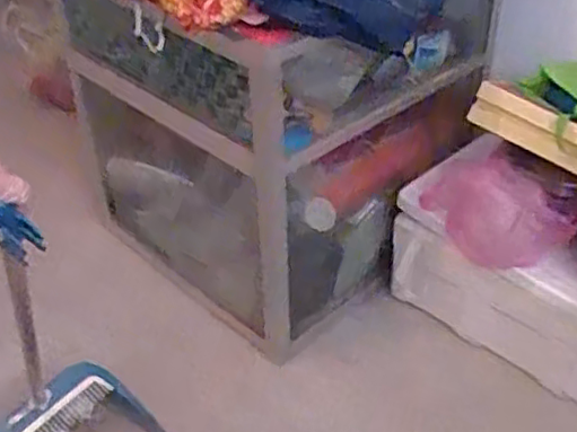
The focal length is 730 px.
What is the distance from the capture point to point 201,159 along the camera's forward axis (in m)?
1.63

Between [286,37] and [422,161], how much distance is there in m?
0.85

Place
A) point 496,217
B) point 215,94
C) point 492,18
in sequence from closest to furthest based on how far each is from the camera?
point 215,94 < point 496,217 < point 492,18

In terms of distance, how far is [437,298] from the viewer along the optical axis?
160.5cm

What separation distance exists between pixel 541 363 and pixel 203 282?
0.79m

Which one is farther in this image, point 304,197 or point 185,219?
point 185,219

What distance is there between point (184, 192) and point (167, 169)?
65 millimetres

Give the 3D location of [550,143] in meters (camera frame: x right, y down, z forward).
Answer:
(0.484, -0.134, 1.338)

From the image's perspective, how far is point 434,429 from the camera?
1.52 meters

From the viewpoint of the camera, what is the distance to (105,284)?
1812mm

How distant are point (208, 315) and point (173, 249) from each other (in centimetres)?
18.2

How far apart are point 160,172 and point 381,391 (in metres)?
0.71

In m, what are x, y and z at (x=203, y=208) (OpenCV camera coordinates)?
(-0.193, -0.018, 1.687)

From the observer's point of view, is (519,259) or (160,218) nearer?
(519,259)

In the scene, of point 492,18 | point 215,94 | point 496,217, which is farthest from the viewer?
point 492,18

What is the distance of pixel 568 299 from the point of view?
1418 mm

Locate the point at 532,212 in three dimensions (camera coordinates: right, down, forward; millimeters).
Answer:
(479, -7, 1423)

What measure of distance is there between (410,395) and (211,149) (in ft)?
2.22

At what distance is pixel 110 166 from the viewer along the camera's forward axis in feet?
5.87

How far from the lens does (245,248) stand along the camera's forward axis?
5.457 ft

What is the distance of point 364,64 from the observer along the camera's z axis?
4.348 feet

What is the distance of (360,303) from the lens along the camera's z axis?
1725mm

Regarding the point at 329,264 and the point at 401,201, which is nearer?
the point at 401,201
